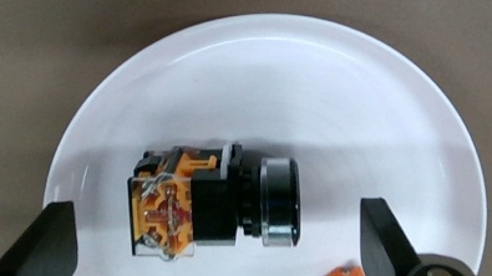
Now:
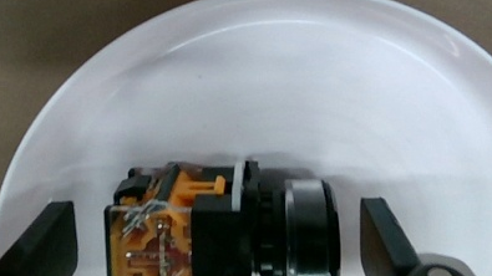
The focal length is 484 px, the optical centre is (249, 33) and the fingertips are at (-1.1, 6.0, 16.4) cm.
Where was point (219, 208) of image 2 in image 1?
[212, 178]
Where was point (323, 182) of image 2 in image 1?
[290, 159]
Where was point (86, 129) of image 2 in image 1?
[112, 122]
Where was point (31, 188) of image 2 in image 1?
[73, 163]
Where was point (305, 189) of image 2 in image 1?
[276, 164]
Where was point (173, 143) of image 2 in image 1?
[178, 130]
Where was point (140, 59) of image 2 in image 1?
[151, 68]
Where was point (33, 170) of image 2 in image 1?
[74, 150]
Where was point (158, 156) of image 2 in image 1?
[167, 140]
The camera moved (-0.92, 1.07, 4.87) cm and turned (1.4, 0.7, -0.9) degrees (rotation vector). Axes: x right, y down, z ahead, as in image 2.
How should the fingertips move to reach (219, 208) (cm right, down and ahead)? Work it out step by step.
Match in image 1: (212, 178)
Lens distortion: small
Without the rotation = (212, 178) rotated by (-1.4, -0.7, 0.9) degrees = (203, 190)
Shift in y = 190 - 208 = -18 px
Pixels from centre = 190 - 33 = 157 px
Depth = (focal length * move down - pixels from centre * move ahead) / shift = (484 * 1.07 - 157 * 4.87) / (-18) = (517.88 - 764.59) / (-18) = -246.71 / (-18) = 13.7 cm
Right of the camera = (x - centre x) * depth / focal length = (219 - 249) * 13.7 / 484 = -0.8 cm
Down from the camera = (y - centre y) * depth / focal length = (208 - 33) * 13.7 / 484 = 5.0 cm
From the fingertips = (right, down, depth) - fingertips = (-0.8, 5.0, 13.7) - (-1.1, 6.0, 16.4) = (0.3, -1.0, -2.7) cm
Would the fingertips close on that exact spot? maybe
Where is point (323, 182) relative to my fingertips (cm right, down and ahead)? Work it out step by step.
Match in image 1: (290, 159)
Lens distortion: small
Without the rotation = (290, 159) rotated by (-1.4, -0.7, 0.9) degrees = (282, 172)
Shift in x = 282 - 323 = -41 px
Pixels from centre = 282 - 249 = 33 px
Depth = (focal length * move right - pixels from centre * move ahead) / shift = (484 * (-0.92) - 33 * 4.87) / (-41) = (-445.28 - 160.71) / (-41) = -605.99 / (-41) = 14.8 cm
Right of the camera = (x - centre x) * depth / focal length = (323 - 249) * 14.8 / 484 = 2.3 cm
Down from the camera = (y - centre y) * depth / focal length = (182 - 33) * 14.8 / 484 = 4.6 cm
From the fingertips = (right, down, depth) - fingertips = (2.3, 4.6, 14.8) - (-1.1, 6.0, 16.4) = (3.4, -1.4, -1.6) cm
Would the fingertips close on that exact spot? maybe
